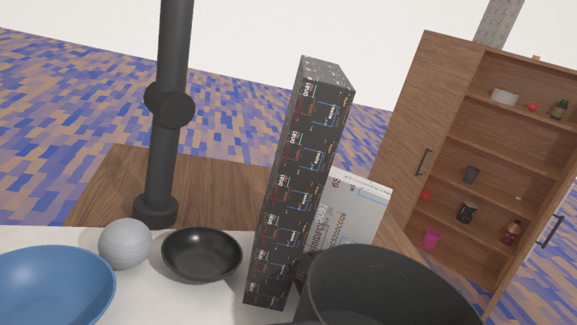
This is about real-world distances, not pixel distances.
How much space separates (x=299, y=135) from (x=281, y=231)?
0.405 feet

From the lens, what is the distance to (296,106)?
15.10 inches

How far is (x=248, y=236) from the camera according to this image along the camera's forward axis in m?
0.628

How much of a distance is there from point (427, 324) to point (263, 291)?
8.41 inches

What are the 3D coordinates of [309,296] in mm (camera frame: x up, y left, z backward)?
(-134, -21, -370)

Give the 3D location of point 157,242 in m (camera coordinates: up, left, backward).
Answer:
(-0.120, 0.197, -0.557)

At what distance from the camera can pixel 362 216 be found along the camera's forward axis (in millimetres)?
493

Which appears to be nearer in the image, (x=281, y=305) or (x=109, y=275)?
(x=109, y=275)

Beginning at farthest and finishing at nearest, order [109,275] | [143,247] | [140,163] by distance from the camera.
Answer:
1. [140,163]
2. [143,247]
3. [109,275]

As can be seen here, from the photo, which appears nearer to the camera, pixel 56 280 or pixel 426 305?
pixel 56 280

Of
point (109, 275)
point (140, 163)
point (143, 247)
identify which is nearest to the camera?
point (109, 275)

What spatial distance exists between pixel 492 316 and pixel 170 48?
1.884 meters

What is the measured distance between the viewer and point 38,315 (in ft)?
1.312

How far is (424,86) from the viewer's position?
1804 millimetres

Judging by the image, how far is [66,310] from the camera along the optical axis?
413mm

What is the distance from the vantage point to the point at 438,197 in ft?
7.152

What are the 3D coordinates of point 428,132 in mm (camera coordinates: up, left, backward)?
(141, -661, -1749)

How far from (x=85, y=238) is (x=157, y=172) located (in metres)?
0.135

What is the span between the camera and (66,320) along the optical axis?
0.402 m

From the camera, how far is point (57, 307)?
413 millimetres

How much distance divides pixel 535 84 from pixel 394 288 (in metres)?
1.770

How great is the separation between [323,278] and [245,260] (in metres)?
0.147
